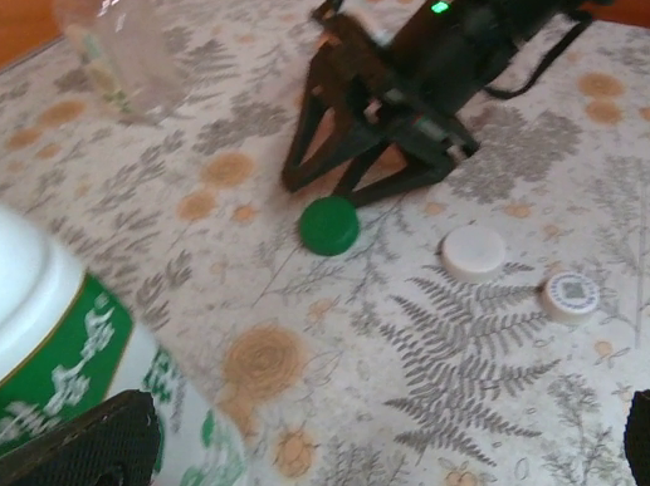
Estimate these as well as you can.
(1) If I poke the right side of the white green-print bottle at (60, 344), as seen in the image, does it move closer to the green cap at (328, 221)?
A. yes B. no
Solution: B. no
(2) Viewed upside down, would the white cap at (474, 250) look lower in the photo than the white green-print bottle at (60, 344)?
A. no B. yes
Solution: B. yes
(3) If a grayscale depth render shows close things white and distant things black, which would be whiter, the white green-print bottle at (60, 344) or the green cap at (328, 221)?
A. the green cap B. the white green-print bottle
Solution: B. the white green-print bottle
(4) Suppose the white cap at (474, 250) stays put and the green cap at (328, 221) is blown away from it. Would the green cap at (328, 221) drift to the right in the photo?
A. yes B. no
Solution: B. no
